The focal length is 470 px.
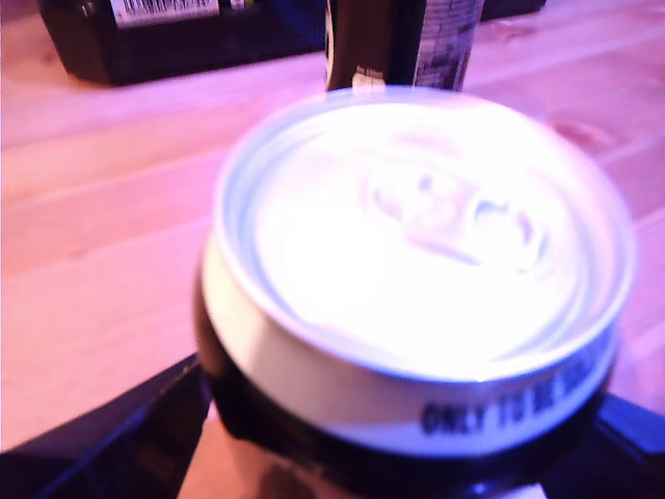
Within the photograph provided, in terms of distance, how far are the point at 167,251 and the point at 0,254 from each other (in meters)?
0.070

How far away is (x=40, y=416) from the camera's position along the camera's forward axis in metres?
0.156

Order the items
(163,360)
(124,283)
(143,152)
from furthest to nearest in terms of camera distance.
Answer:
(143,152), (124,283), (163,360)

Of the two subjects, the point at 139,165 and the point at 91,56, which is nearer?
the point at 139,165

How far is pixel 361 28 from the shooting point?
7.23 inches

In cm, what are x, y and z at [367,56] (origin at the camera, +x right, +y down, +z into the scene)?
(1.1, -8.0, 18.9)

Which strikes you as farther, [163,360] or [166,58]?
[166,58]

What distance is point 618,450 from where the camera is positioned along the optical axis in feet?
0.271

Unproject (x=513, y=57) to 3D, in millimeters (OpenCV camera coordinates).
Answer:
(130, -147, 352)

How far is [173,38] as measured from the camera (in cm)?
28.9

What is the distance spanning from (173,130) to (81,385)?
15.7cm

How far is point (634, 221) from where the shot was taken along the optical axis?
9.20 inches

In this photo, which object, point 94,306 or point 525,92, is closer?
point 94,306

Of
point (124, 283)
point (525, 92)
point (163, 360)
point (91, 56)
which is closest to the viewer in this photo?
point (163, 360)

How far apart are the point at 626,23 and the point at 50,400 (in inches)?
19.54

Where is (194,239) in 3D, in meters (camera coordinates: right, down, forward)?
(-0.065, -0.007, 0.212)

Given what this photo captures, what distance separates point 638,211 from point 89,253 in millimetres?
262

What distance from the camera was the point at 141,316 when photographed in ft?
0.603

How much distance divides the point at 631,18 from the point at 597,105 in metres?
0.180

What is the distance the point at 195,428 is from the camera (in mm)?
118

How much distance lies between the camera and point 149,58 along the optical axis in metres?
0.290

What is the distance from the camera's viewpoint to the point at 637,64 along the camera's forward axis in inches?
13.94

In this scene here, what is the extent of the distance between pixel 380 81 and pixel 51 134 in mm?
189
